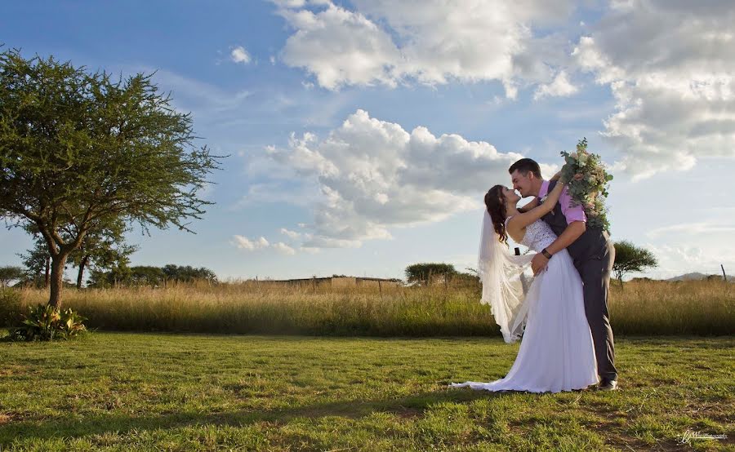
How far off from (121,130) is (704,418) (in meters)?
15.2

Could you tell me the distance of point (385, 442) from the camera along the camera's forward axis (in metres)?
3.93

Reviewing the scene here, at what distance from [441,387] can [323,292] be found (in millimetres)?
17144

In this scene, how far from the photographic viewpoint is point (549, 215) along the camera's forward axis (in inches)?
233

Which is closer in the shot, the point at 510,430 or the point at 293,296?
the point at 510,430

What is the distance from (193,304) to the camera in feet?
59.4

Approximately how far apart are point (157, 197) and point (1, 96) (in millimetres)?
4575

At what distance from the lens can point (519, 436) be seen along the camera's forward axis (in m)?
4.01

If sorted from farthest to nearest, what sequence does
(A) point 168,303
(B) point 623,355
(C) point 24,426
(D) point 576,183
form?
(A) point 168,303, (B) point 623,355, (D) point 576,183, (C) point 24,426

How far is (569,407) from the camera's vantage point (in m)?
4.88

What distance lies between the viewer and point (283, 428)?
4312 mm

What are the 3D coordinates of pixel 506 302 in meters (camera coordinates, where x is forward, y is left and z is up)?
(6.55, -1.60, -0.88)

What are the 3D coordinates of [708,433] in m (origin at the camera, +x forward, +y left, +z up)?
(4.11, -2.46, -1.50)

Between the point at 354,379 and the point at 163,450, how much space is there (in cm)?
317

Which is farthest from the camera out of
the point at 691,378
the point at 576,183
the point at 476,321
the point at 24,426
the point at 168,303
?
the point at 168,303

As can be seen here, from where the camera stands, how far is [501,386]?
568cm

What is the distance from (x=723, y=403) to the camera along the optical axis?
16.5 ft

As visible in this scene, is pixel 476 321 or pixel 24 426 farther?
pixel 476 321

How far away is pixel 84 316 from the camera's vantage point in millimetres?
19094

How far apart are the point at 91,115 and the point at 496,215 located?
12.8m

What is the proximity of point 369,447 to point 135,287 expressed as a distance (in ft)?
71.7

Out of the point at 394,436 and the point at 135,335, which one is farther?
the point at 135,335

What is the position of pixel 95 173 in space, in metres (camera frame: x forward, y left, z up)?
(14.52, 6.92, 1.34)
